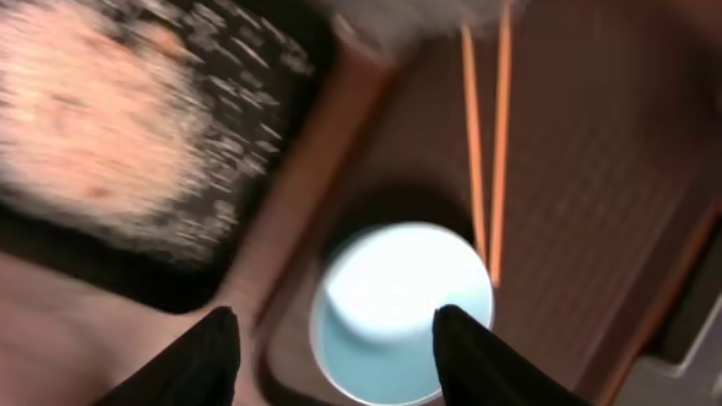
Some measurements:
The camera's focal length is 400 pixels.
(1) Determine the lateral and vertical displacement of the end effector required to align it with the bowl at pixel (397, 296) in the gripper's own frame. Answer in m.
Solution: Move the gripper 0.048m to the right and 0.129m down.
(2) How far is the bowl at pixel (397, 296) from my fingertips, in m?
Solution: 0.207m in a straight line.
